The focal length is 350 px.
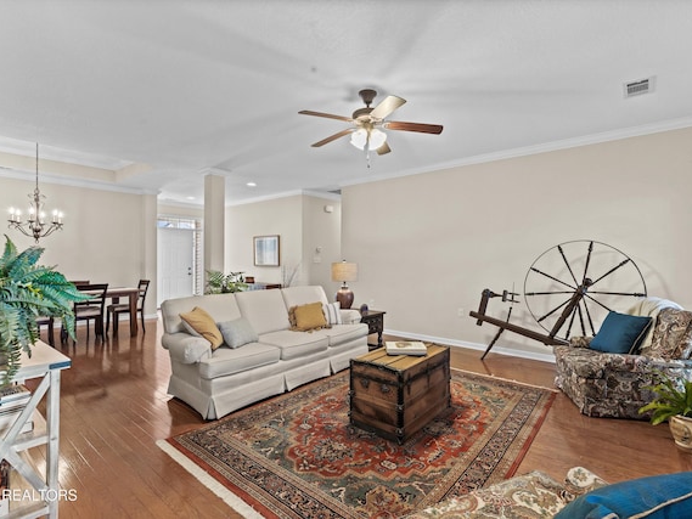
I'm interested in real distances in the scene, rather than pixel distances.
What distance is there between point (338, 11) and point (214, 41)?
91 centimetres

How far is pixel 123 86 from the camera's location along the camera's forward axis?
3.05 meters

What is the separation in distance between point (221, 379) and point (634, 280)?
4.43m

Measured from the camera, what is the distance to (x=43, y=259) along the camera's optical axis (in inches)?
245

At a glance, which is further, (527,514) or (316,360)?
(316,360)

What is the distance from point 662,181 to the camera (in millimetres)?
3727

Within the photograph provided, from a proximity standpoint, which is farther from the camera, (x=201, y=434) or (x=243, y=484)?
(x=201, y=434)

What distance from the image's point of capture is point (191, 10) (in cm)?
212

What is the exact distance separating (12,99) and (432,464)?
4617mm

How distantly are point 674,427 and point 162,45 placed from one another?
4.45 m

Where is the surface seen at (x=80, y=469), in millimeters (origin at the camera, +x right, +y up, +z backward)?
(-1629, -1296, -2234)

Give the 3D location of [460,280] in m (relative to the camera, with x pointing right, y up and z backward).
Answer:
(1.69, -0.30, -5.17)

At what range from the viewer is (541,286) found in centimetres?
448

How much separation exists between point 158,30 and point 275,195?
554 cm

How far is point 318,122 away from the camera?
3772mm

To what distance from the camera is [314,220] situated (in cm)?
765

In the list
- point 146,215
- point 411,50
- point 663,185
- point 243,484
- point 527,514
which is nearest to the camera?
point 527,514

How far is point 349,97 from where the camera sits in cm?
318

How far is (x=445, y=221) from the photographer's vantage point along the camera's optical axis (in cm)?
533

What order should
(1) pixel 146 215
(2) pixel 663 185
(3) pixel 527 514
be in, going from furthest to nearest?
(1) pixel 146 215
(2) pixel 663 185
(3) pixel 527 514

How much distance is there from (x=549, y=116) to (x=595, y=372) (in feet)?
8.14

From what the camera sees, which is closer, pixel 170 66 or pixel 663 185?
pixel 170 66

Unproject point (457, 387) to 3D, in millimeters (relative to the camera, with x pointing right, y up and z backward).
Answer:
(1128, -1282, -3528)
